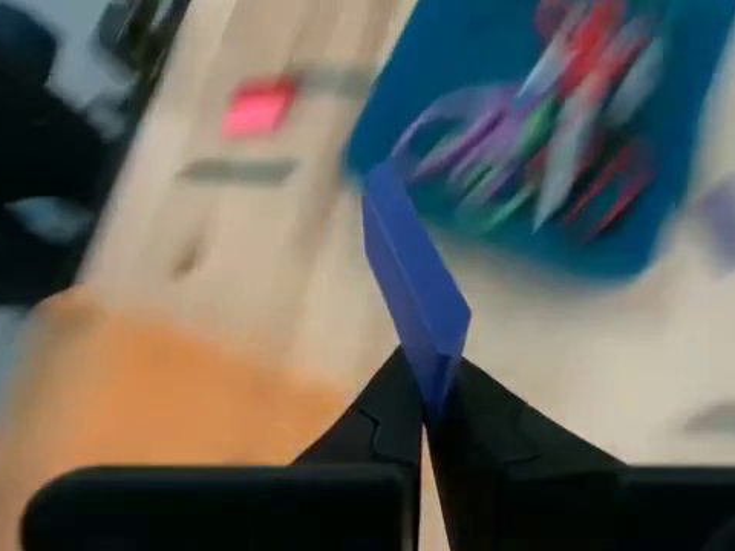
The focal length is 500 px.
the point at <238, 101> distance from lens = 16.1 in
the point at <258, 55> camera distance = 16.4 in
measured depth of the point at <582, 334> = 12.4 in
the point at <506, 297> depth estimate = 12.9 in
distance between the point at <238, 101> and the point at <258, 55> = 1.8 in
the point at <135, 323> distance to camera = 14.7 in
